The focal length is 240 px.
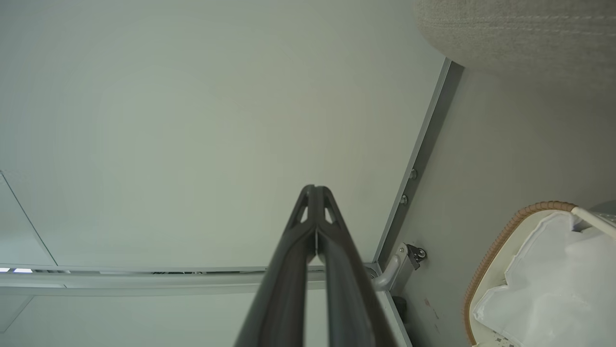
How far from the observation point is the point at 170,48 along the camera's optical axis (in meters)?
0.512

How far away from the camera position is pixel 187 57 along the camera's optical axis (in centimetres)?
52.5

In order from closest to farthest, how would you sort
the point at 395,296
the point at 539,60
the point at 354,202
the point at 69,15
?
the point at 539,60 < the point at 69,15 < the point at 354,202 < the point at 395,296

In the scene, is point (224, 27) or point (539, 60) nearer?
point (539, 60)

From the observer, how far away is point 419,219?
0.786m

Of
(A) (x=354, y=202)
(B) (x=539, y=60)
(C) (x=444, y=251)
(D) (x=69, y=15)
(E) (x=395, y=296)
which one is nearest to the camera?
(B) (x=539, y=60)

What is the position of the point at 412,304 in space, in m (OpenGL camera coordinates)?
(0.361, -0.452, -0.800)

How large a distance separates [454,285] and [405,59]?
0.603 meters

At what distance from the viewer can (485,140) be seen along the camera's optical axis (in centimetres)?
54.6

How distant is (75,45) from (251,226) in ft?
2.076

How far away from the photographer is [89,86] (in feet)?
1.699

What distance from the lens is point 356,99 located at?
24.12 inches

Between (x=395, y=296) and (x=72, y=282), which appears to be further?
(x=395, y=296)

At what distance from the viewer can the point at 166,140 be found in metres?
0.607

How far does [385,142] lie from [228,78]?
1.494 feet

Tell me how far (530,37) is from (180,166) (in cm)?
71.1

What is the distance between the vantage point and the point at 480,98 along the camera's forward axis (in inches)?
22.19

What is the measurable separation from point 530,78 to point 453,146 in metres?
0.488

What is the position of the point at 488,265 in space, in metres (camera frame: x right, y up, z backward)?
(0.293, -0.149, -0.371)

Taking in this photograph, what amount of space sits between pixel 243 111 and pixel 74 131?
0.421 metres

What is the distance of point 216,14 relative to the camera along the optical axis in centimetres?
49.3

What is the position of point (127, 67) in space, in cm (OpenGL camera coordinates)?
(-40.5, 23.9, -51.6)
